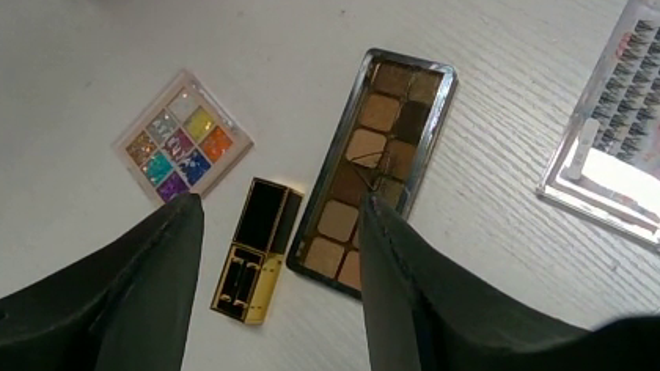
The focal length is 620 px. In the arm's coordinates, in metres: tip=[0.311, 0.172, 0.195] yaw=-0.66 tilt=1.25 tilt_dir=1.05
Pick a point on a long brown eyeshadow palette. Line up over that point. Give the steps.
Long brown eyeshadow palette: pixel (401, 98)
Where the gripper would land: (426, 283)
Gap right in the picture ≈ -0.007 m
Gap up in the picture ≈ 0.097 m
Picture right, in the arm's axes = (cos(yaw), sin(yaw)) = (cos(-0.66), sin(-0.66)) = (0.790, -0.613)
Picture up, in the arm's axes = (-sin(yaw), cos(yaw)) = (0.613, 0.790)
Move = gap right × picture right + gap up × picture up = -0.007 × (0.790, -0.613) + 0.097 × (0.613, 0.790) = (0.054, 0.081) m
Goal = tip + move = (0.311, 0.172) + (0.054, 0.081) = (0.365, 0.253) m
Length of the move = √(0.054² + 0.081²) = 0.097 m
Lined up before moving (within 0.02 m)? 0.097 ≥ 0.02, so no
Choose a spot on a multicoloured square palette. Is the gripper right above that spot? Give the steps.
Multicoloured square palette: pixel (184, 142)
Where the gripper would land: (426, 283)
Gap right in the picture ≈ -0.144 m
Gap up in the picture ≈ 0.088 m
Picture right, in the arm's axes = (cos(yaw), sin(yaw)) = (cos(-0.66), sin(-0.66)) = (0.790, -0.613)
Picture up, in the arm's axes = (-sin(yaw), cos(yaw)) = (0.613, 0.790)
Move = gap right × picture right + gap up × picture up = -0.144 × (0.790, -0.613) + 0.088 × (0.613, 0.790) = (-0.060, 0.158) m
Goal = tip + move = (0.311, 0.172) + (-0.060, 0.158) = (0.251, 0.330) m
Length of the move = √((-0.060)² + 0.158²) = 0.169 m
Lined up (within 0.02 m)? 0.169 ≥ 0.02, so no
